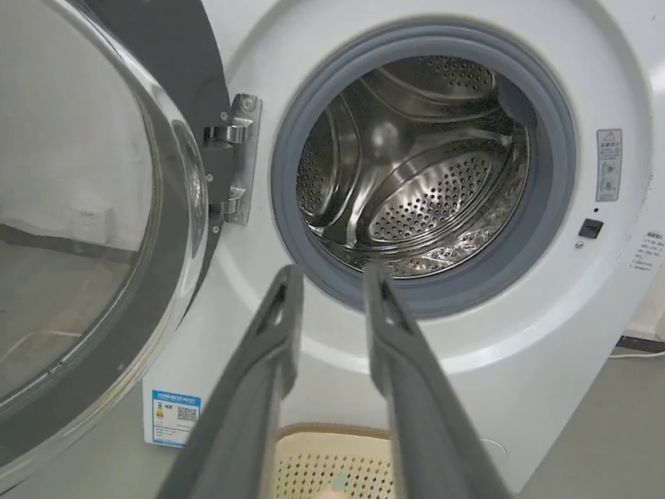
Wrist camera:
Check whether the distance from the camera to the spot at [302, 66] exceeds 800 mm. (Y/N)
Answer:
N
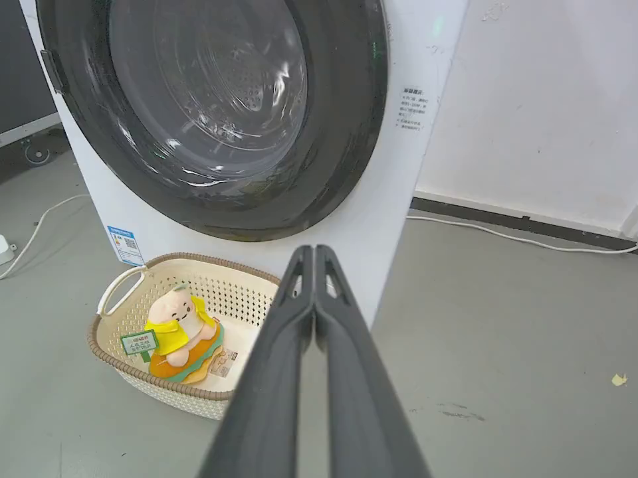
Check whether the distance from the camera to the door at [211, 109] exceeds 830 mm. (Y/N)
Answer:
N
